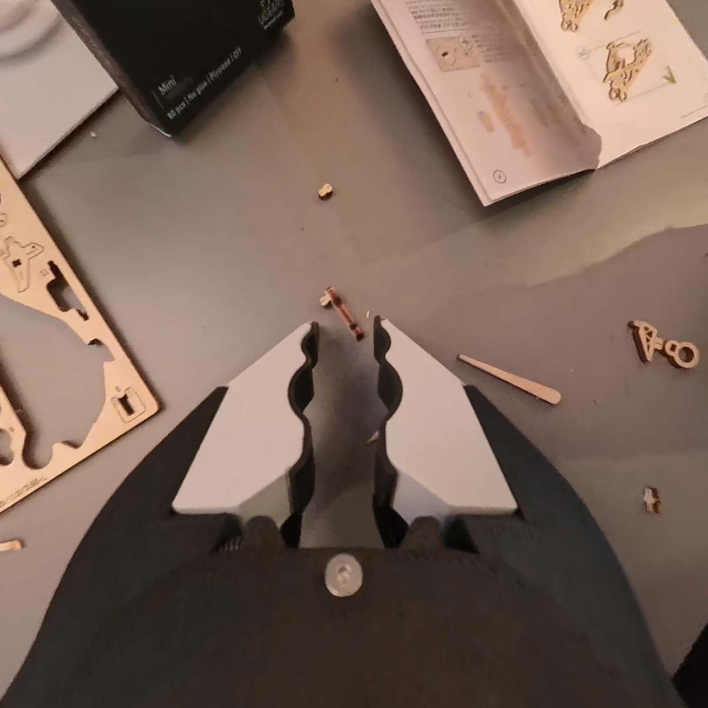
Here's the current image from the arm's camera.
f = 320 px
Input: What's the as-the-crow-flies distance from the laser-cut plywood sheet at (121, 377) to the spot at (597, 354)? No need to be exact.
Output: 24 cm
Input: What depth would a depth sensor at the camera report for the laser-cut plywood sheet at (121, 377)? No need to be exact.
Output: 15 cm
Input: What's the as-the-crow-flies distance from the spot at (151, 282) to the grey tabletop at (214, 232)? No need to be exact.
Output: 4 cm
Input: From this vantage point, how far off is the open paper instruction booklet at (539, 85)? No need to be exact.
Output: 16 cm
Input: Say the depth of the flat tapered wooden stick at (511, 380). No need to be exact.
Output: 16 cm
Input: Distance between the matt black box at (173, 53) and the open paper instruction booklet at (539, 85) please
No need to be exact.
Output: 18 cm
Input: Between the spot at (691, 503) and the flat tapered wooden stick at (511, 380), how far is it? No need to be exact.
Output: 11 cm
